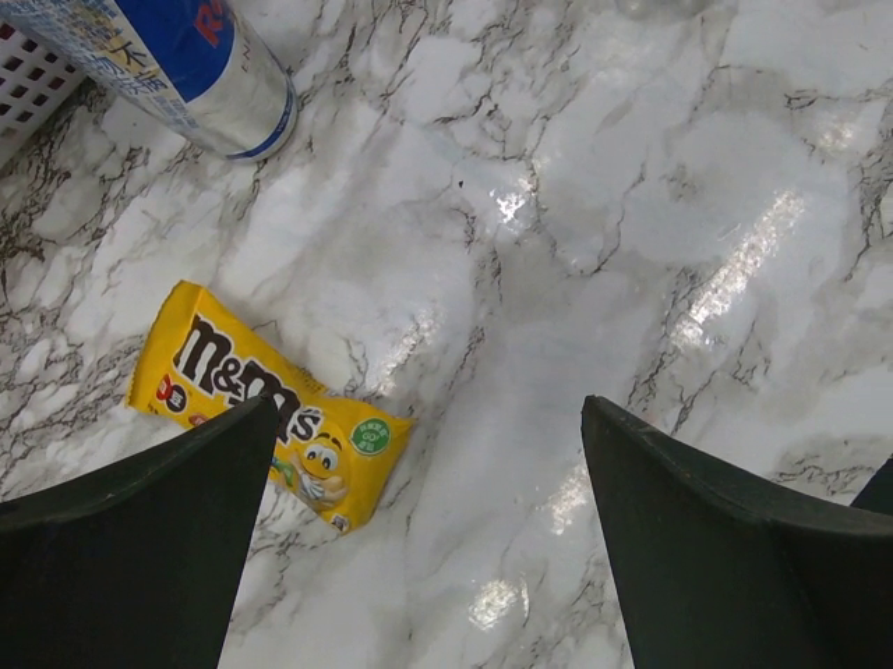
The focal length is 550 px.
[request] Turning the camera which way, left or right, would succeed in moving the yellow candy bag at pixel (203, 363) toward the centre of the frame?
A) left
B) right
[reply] A) left
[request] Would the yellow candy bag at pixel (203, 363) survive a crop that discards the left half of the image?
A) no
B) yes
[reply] A) no
